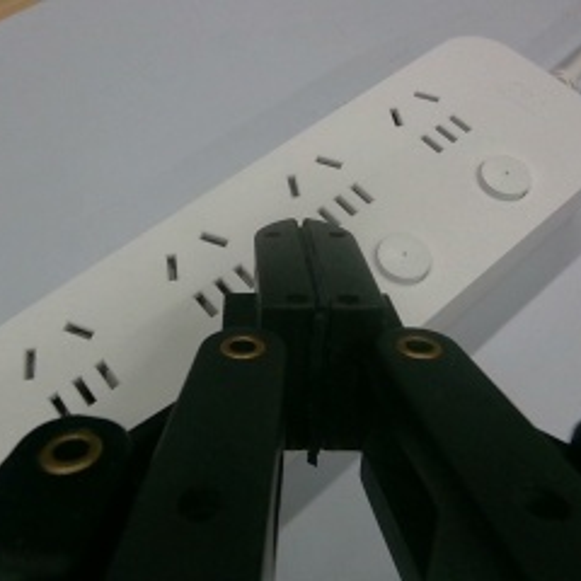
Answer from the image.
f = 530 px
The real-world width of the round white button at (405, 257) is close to 1.4 cm.
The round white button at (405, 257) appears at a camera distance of 13.8 cm.
